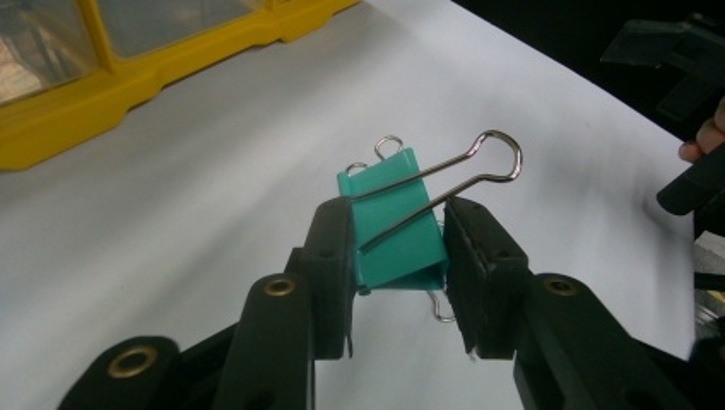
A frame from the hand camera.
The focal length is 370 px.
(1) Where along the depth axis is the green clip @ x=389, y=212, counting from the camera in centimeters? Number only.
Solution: 9.6
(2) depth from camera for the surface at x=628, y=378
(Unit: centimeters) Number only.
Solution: 4.8
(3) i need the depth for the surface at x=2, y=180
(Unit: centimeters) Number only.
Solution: 17.1
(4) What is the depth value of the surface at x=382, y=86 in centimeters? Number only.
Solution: 29.4
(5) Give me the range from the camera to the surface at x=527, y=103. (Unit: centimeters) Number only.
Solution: 33.8
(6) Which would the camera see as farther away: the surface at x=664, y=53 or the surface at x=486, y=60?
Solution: surface at x=486, y=60
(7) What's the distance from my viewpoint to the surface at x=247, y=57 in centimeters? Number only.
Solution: 26.7
